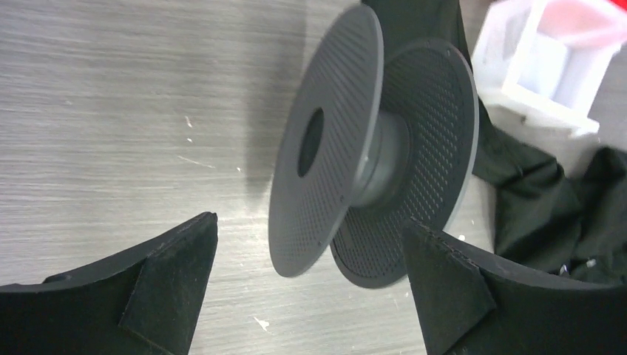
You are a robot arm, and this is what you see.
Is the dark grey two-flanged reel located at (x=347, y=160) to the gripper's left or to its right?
My answer: right.
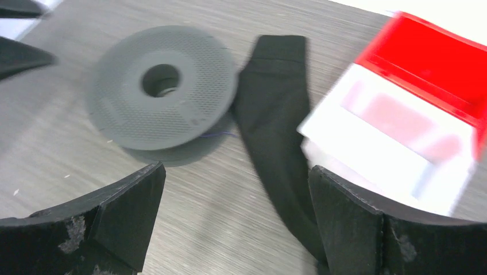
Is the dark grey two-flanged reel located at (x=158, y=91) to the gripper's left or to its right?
My answer: left.
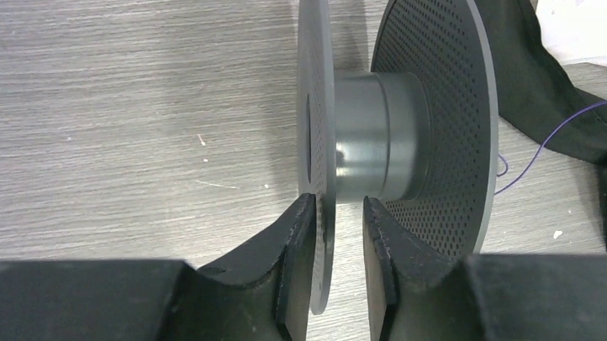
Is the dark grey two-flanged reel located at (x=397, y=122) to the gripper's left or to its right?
My answer: right.
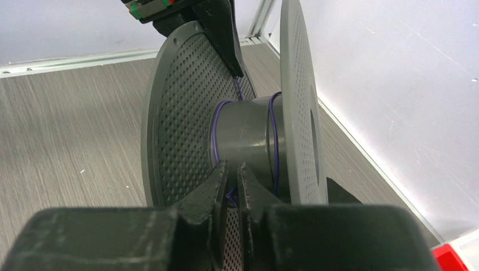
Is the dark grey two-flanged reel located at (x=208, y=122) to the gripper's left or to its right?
My answer: left.
